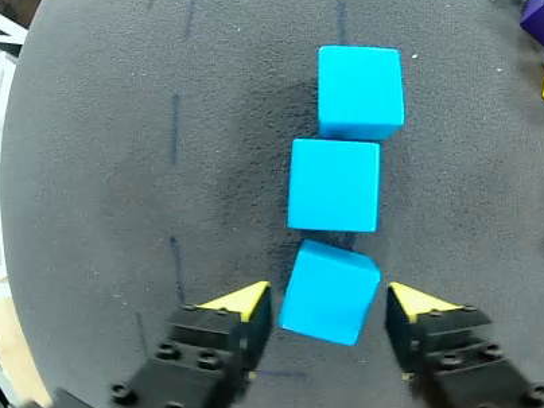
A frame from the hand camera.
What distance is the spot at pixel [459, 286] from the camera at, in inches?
4.3 inches
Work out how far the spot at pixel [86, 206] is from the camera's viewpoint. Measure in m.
0.143 meters
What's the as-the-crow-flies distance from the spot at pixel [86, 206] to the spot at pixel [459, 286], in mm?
205 millimeters
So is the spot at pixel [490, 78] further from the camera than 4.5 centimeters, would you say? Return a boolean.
true
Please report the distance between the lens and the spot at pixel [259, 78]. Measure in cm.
12.2 centimeters
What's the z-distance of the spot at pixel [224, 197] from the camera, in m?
0.127 meters
